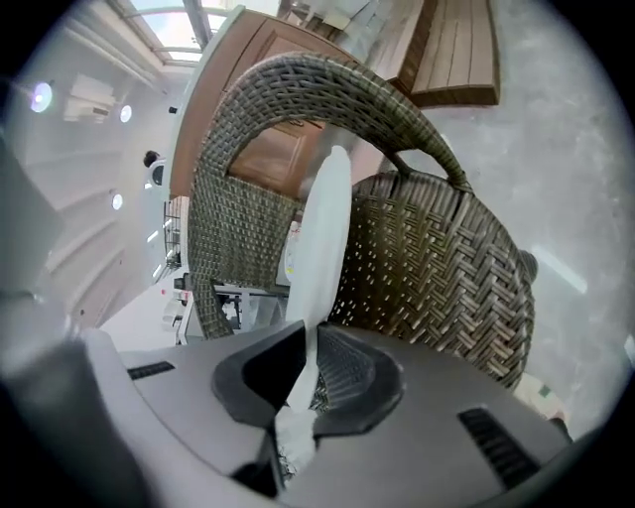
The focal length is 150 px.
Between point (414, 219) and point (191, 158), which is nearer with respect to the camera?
point (414, 219)

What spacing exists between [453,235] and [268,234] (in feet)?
1.144

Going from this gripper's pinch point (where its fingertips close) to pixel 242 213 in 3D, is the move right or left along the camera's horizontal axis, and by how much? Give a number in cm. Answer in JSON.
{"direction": "left", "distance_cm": 16.5}

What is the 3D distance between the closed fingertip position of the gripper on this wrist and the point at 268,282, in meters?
0.317

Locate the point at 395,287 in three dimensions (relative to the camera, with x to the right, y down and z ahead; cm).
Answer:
(8.3, 3.8, 14.4)

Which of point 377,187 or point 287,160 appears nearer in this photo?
point 377,187

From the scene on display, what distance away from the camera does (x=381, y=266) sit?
166mm

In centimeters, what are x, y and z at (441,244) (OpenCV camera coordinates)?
(10.7, -0.6, 10.7)

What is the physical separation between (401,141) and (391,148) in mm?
20

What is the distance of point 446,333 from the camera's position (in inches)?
3.48

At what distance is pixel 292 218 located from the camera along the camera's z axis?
0.350 m

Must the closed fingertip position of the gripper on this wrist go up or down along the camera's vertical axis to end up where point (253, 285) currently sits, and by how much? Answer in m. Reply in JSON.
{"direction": "down", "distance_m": 0.040}

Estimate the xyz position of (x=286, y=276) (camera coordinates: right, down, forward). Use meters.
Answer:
(-0.085, 0.071, 0.412)

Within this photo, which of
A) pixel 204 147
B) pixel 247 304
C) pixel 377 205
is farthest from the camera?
pixel 247 304

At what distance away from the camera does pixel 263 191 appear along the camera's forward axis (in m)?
0.306

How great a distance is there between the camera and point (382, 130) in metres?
0.109

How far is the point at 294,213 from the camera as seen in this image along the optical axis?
345mm

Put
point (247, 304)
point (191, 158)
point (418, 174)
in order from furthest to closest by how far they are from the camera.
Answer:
point (247, 304), point (191, 158), point (418, 174)

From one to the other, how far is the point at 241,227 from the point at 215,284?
17.6 centimetres

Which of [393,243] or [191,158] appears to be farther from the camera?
[191,158]

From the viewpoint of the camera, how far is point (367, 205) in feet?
0.666

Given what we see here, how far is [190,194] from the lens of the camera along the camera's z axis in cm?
29.1

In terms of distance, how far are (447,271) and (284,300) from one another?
3.464ft

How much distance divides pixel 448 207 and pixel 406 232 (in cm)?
4.9

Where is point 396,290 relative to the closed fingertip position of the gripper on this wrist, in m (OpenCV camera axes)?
(0.090, -0.012, 0.036)

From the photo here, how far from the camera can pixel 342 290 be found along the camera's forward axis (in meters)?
0.221

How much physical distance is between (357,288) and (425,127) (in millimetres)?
186
